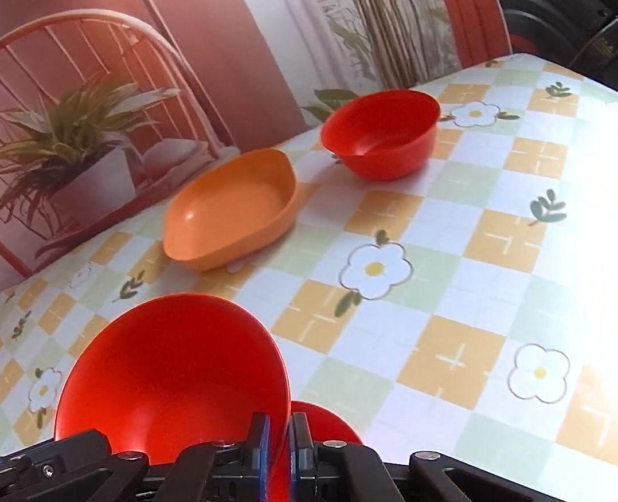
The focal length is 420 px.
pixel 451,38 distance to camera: 0.612 m
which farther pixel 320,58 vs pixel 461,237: pixel 320,58
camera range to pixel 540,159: 0.353 m
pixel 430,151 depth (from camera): 0.374 m
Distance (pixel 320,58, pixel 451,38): 0.221 m
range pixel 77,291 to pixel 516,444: 0.501 m
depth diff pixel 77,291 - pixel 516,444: 0.276 m
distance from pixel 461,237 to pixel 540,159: 0.126 m
